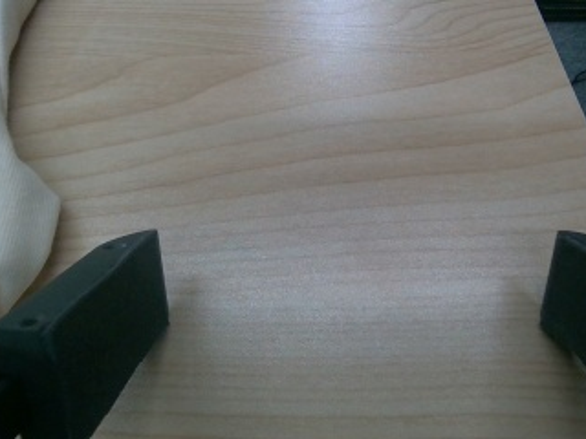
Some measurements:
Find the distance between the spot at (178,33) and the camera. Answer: 14.9 cm
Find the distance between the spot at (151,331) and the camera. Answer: 8.2 cm
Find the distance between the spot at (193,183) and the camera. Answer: 12.0 cm
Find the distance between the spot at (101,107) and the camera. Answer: 13.5 cm
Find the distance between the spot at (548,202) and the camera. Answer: 11.3 cm
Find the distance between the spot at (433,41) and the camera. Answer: 14.3 cm
